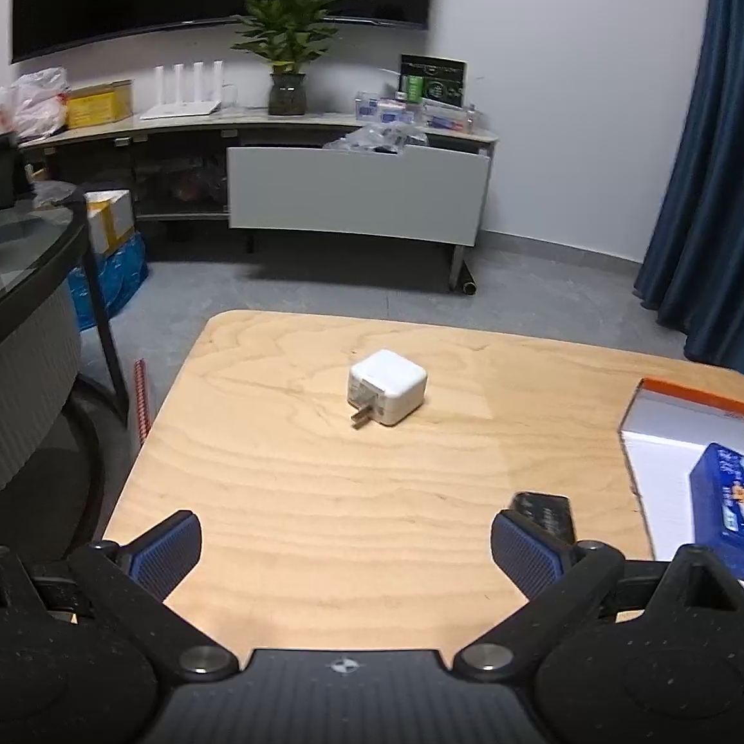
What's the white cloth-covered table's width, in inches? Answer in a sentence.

I can't answer that: there isn't a white cloth-covered table in the photo.

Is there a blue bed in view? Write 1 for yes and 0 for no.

0

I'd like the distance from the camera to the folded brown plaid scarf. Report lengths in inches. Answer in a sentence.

There isn't a folded brown plaid scarf in this view.

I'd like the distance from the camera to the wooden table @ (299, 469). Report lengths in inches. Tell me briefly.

Maybe 10.7 inches.

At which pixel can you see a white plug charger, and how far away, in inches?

(387, 387), 11.4 inches

